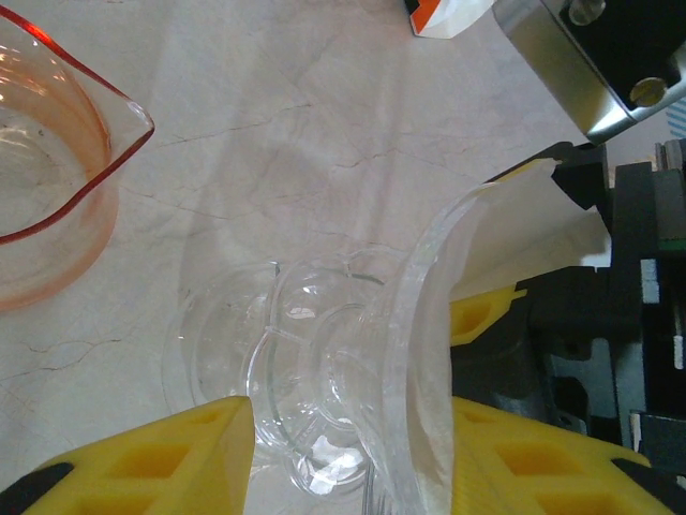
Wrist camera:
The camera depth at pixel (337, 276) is 28.9 centimeters.
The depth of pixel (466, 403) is 8.3 centimeters.
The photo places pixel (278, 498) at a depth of 24.1 centimeters.
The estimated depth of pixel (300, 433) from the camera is 25.4 centimeters.
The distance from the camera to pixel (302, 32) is 30.1 centimeters.
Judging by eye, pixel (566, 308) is 8.6 centimeters from the camera.
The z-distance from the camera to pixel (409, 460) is 8.1 centimeters.
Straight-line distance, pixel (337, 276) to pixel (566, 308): 20.8 centimeters.
